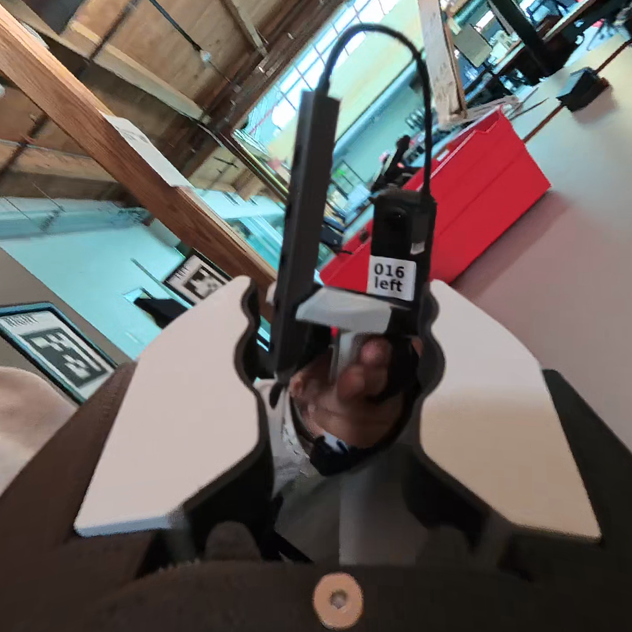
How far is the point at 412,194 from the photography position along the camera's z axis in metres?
0.297

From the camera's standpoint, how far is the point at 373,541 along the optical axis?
9.75 inches

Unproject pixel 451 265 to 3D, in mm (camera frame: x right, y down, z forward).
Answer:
(152, -56, 457)

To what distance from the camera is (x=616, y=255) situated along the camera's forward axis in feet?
0.855

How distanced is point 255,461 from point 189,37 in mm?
5804

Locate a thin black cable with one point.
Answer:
(427, 106)

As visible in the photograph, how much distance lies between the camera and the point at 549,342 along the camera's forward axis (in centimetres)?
25.2

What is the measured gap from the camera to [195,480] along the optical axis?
70mm

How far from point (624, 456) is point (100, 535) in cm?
8.4

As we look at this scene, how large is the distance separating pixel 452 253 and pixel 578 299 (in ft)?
0.665

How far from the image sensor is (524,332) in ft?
0.918

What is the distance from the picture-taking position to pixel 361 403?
254mm

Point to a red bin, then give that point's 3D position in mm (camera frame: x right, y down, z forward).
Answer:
[466,194], at (160, -127, 433)

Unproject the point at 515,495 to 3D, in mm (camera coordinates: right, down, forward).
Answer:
(32, 28, 66)

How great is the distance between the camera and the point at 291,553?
1.127 feet
